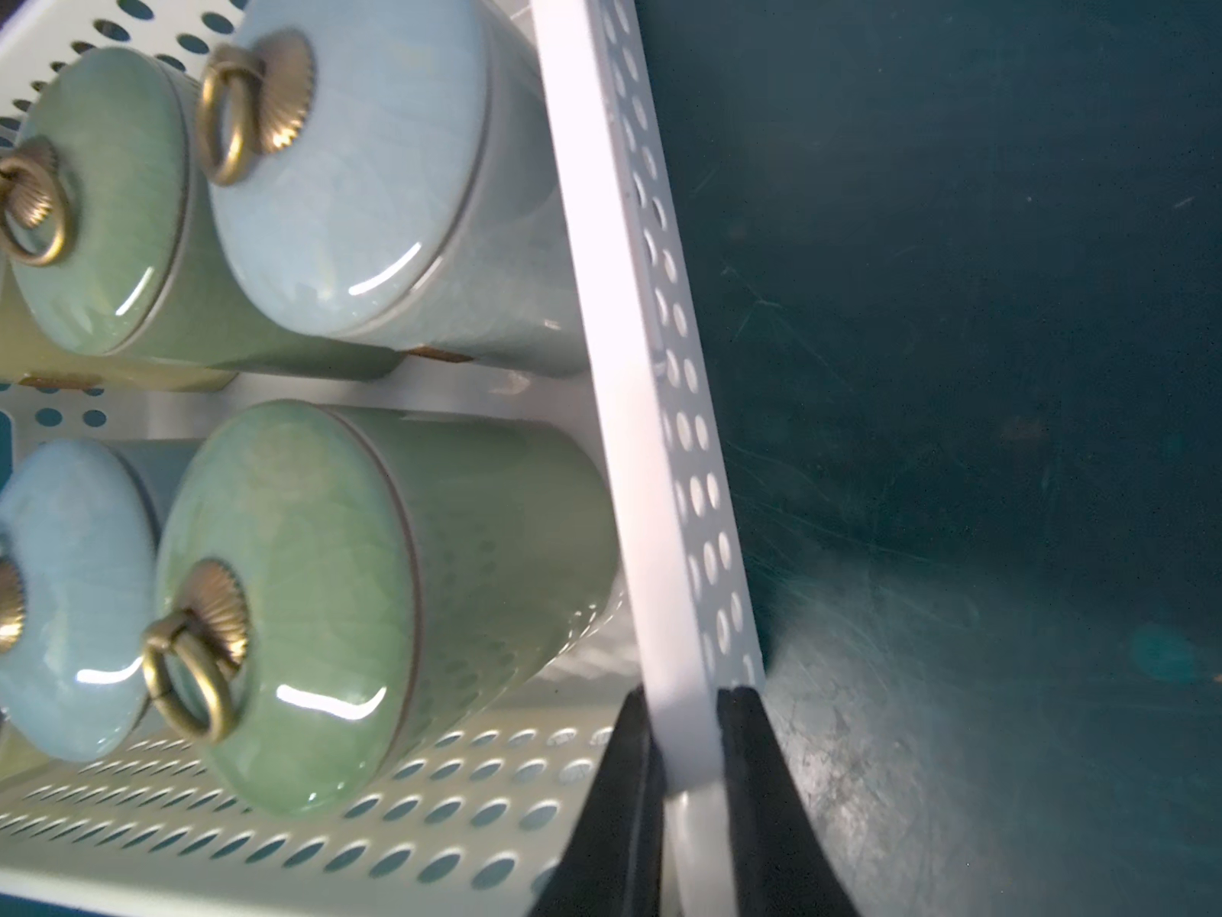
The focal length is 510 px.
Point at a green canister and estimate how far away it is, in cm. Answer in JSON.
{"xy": [388, 558], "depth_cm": 10.3}
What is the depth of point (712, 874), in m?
0.066
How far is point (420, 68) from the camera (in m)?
0.095
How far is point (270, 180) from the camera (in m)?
0.105
